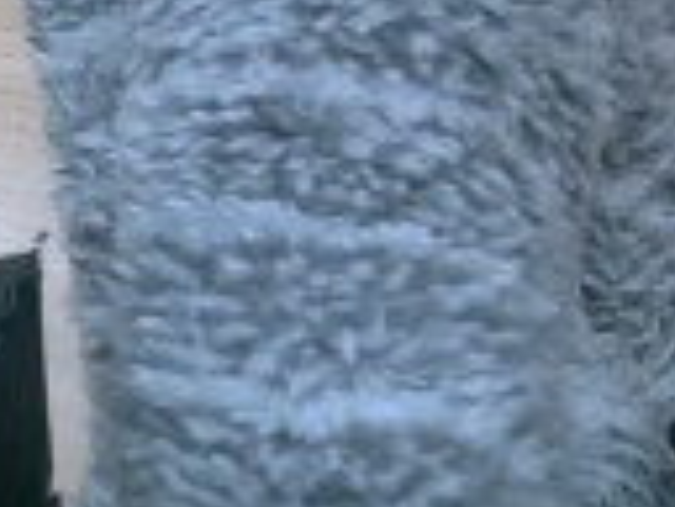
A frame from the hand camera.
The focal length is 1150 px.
Is the point at x=545, y=23 less than 10 cm from the camera? Return a boolean. Answer: True
What distance separates the fluffy grey rolled cloth at x=377, y=298 from the camera (cm)? Answer in a sentence. Answer: The camera is separated from the fluffy grey rolled cloth at x=377, y=298 by 6.7 cm.
How distant is the point at x=282, y=287 from the point at x=508, y=97 (cm)? Answer in a sentence. Answer: The distance of the point at x=508, y=97 from the point at x=282, y=287 is about 1.8 cm.
Estimate the distance between the camera and the point at x=508, y=97. Answer in cm. Answer in a sentence. Answer: The camera's distance to the point at x=508, y=97 comes out to 7.1 cm.
How long would a straight line from the fluffy grey rolled cloth at x=377, y=298 to the point at x=171, y=55 be (cm)? Answer in a sentence. Answer: Taking depth into account, the fluffy grey rolled cloth at x=377, y=298 and the point at x=171, y=55 are 2.0 cm apart.
Depth estimate for the point at x=429, y=150, please. Answer in cm. Answer in a sentence. Answer: The point at x=429, y=150 sits 6.9 cm from the camera.
Is the point at x=171, y=55 out past 4 cm from the camera? Return a boolean. Answer: True
